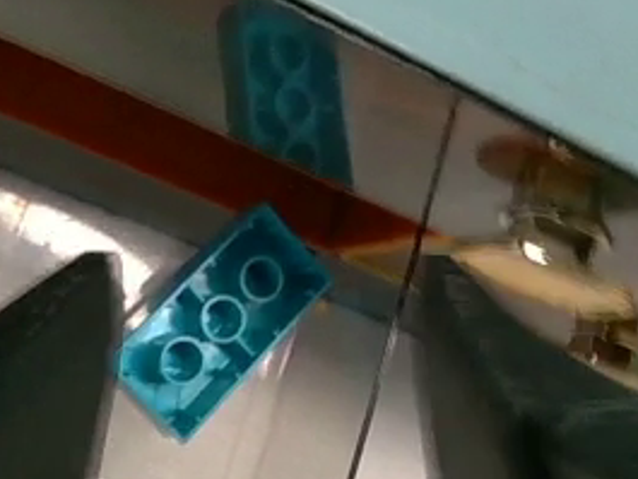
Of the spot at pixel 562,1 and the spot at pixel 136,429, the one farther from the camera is the spot at pixel 136,429.
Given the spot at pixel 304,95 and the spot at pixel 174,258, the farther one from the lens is the spot at pixel 174,258.
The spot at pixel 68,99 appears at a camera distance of 0.275 meters.
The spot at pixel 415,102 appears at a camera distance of 0.169 meters.
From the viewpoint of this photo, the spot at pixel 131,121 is 0.282 meters away.
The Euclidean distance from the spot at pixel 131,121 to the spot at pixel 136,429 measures 0.135 meters.
